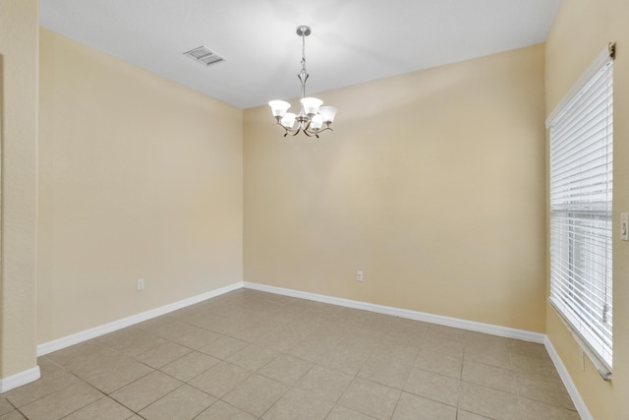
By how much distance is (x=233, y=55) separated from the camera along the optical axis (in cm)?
295

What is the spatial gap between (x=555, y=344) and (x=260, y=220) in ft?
11.8

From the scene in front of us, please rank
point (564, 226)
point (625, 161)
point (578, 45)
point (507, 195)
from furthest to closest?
point (507, 195), point (564, 226), point (578, 45), point (625, 161)

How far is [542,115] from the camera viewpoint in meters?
2.68

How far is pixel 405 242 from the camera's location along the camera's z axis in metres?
3.32

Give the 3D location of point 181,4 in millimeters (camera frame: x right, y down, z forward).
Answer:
(-1032, -1593, 2213)

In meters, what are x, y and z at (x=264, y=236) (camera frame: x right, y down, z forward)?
(-0.76, 0.41, 4.38)

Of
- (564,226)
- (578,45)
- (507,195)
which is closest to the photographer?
(578,45)

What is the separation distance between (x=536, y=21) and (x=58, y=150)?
14.1 feet

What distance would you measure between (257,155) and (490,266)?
133 inches

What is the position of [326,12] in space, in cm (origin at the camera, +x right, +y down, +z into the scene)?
(10, -159, 230)

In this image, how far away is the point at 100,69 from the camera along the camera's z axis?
287cm

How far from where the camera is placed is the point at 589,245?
1.76m

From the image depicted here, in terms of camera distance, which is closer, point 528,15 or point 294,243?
point 528,15

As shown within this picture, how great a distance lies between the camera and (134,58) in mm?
3010

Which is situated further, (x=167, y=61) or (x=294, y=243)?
(x=294, y=243)

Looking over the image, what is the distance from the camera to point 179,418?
5.70 ft

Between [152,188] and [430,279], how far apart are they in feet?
11.0

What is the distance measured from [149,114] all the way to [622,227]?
13.3 ft

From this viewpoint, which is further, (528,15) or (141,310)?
(141,310)

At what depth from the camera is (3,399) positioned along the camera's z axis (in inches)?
73.8

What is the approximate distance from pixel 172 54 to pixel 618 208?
3.65 metres

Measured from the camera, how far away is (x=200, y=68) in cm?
323
